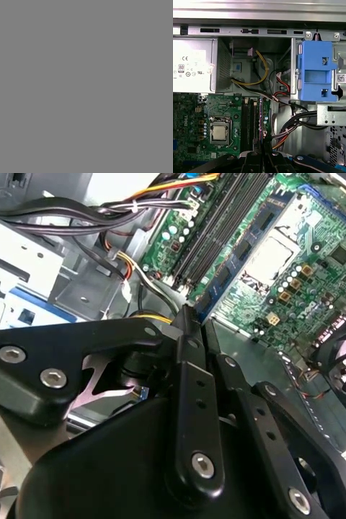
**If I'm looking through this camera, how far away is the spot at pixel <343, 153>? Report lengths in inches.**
Approximately 11.7 in.

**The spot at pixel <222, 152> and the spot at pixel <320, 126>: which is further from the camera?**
The spot at pixel <222, 152>.

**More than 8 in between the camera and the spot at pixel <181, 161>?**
Yes.

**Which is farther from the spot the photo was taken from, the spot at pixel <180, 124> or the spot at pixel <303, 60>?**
The spot at pixel <180, 124>.

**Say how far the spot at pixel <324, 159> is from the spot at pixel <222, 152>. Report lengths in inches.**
Approximately 10.0 in.

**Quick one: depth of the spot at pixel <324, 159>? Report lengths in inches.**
Approximately 14.1 in.

